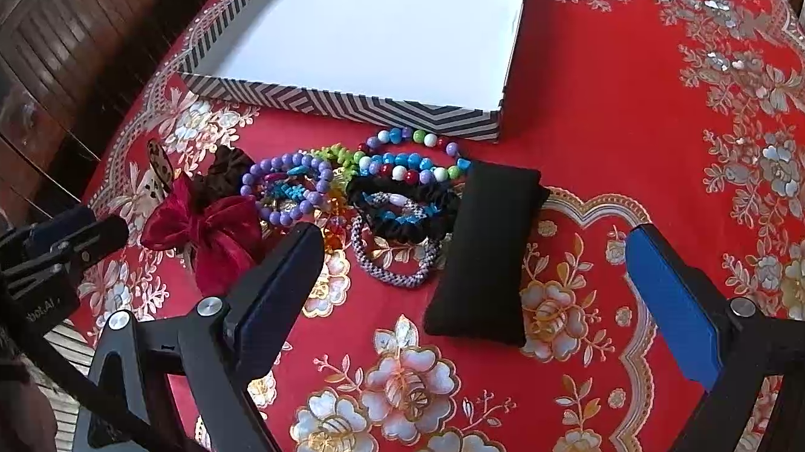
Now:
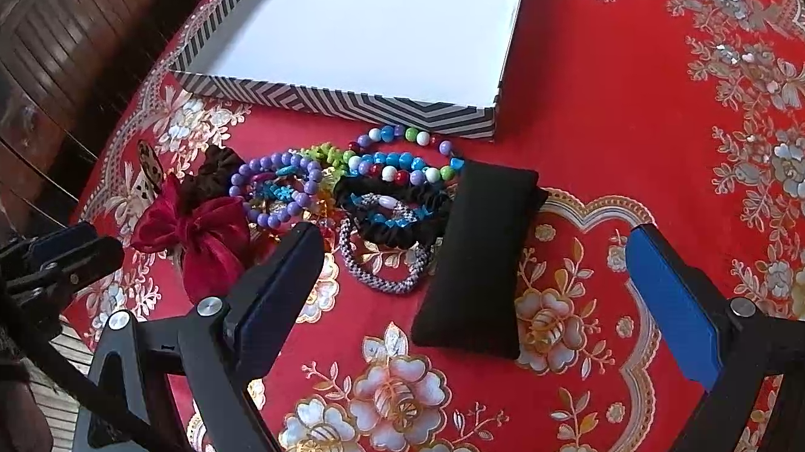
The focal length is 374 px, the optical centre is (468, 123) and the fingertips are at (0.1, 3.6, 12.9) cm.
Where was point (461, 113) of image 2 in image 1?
[467, 116]
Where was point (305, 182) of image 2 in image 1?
[317, 182]
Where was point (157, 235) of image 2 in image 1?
[168, 234]
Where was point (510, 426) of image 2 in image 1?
[517, 413]
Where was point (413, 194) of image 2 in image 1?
[423, 192]
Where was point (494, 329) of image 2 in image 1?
[499, 326]
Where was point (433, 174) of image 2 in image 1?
[441, 173]
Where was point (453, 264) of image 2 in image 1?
[460, 262]
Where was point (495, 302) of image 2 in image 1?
[499, 302]
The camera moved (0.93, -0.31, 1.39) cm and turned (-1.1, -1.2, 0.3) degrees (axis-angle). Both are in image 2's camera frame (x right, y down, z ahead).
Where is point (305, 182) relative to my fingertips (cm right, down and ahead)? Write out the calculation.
In image 1: (317, 182)
Lens distortion: small
Without the rotation = (317, 182) rotated by (1.1, 1.2, -0.3) degrees = (327, 175)
Disparity in x = 327 - 305 = 22 px
Pixels from centre = 327 - 468 = -141 px
Depth = (focal length × move right - pixels from centre × move ahead) / disparity = (374 × 0.93 - (-141) × 1.39) / 22 = (347.82 - (-195.99)) / 22 = 543.81 / 22 = 24.7 cm
Right of the camera ≈ -11.6 cm
Down from the camera ≈ 4.3 cm
From the fingertips = (right, down, depth) - fingertips = (-11.6, 4.3, 24.7) - (0.1, 3.6, 12.9) = (-11.7, 0.7, 11.8) cm
Between the fingers? no
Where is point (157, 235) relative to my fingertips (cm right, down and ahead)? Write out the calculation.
In image 1: (168, 234)
Lens distortion: too large to triangulate
Estimated depth ≈ 18.8 cm
Right of the camera ≈ -22.2 cm
Down from the camera ≈ 8.0 cm
From the fingertips = (right, down, depth) - fingertips = (-22.2, 8.0, 18.8) - (0.1, 3.6, 12.9) = (-22.3, 4.4, 5.9) cm
Between the fingers? no
